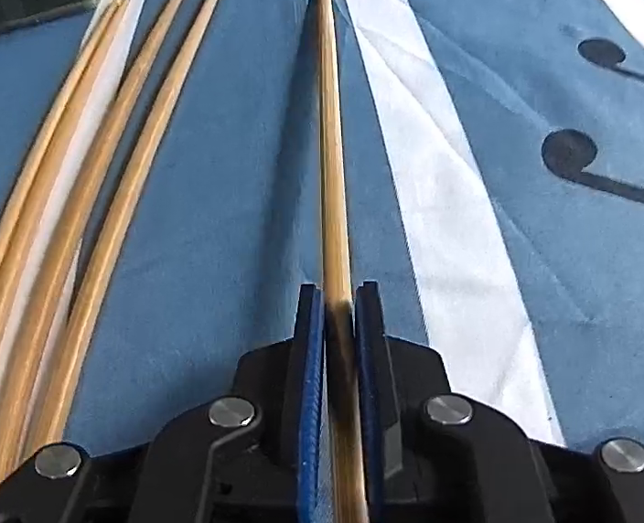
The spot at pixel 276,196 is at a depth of 7.2 in.
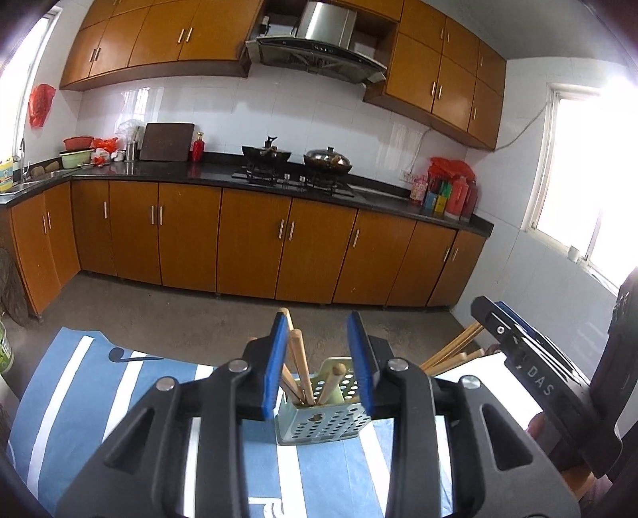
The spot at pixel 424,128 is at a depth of 69.2 in.
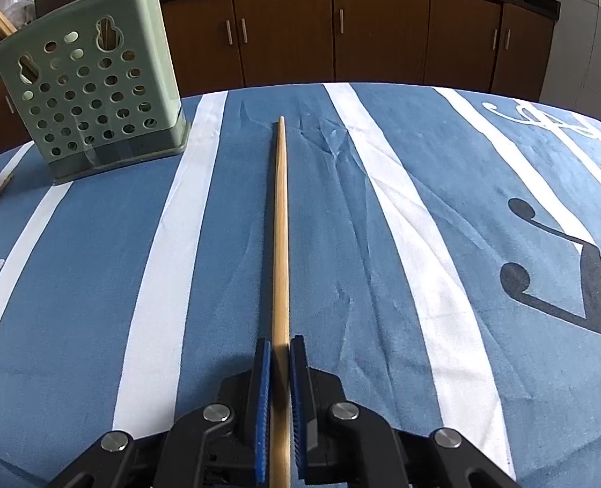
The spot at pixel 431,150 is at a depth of 9.5 in.
